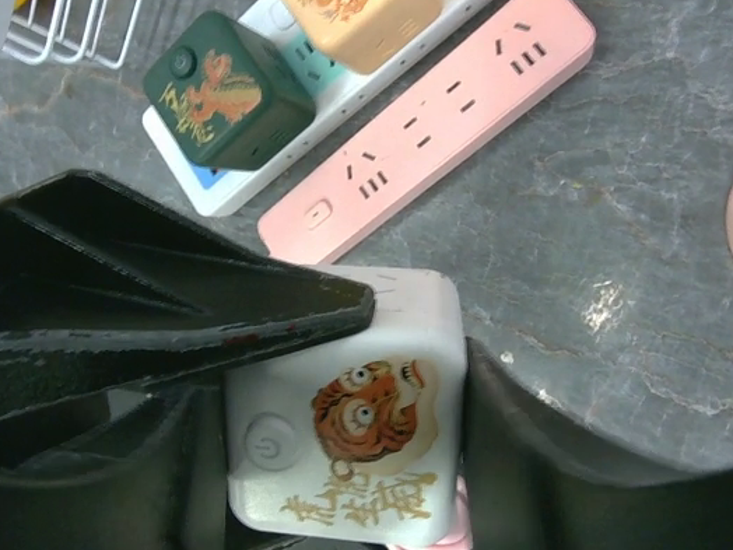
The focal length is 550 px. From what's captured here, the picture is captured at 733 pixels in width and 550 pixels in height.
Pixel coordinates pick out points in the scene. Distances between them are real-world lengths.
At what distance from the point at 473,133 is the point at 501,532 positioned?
0.707 feet

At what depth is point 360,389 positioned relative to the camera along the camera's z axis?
0.12 metres

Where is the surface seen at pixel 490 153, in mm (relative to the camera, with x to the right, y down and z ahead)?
(68, -67, 302)

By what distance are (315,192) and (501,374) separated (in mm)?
212

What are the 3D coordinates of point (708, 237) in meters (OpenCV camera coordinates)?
(0.171, -0.019, 0.274)

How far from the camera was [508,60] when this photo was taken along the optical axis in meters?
0.27

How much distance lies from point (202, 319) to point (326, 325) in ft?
0.09

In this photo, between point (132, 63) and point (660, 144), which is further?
point (132, 63)

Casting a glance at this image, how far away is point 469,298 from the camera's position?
31.5 cm

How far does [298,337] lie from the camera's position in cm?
11.4

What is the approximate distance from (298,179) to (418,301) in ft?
0.74

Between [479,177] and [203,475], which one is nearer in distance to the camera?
[203,475]

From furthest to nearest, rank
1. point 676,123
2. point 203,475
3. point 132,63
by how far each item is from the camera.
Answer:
point 132,63 → point 676,123 → point 203,475

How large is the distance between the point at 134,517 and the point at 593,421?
0.933 ft

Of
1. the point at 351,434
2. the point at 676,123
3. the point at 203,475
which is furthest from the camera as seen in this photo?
the point at 676,123

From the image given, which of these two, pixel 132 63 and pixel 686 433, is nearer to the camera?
pixel 686 433

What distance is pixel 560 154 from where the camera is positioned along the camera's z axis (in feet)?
0.95

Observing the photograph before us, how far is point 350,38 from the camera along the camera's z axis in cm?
23.2

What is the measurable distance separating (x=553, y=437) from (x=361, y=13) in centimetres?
19.8

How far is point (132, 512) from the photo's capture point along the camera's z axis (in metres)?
0.07

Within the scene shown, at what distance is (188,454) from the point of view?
0.09 m

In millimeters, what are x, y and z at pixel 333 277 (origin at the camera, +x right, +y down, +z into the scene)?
(-8, 1, 127)

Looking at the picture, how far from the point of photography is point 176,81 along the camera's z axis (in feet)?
0.85
